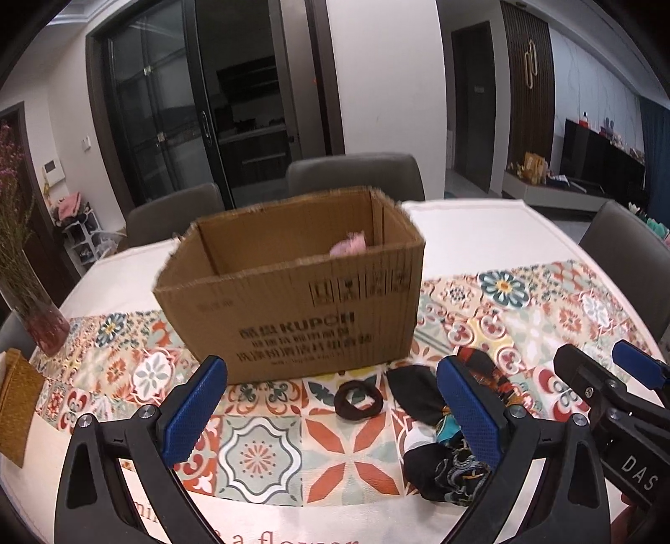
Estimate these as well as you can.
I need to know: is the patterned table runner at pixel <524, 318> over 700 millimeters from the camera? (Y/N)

N

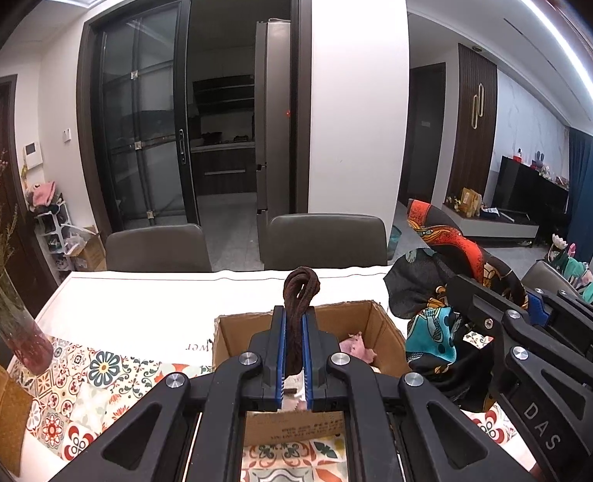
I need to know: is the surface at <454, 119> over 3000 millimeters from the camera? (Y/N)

N

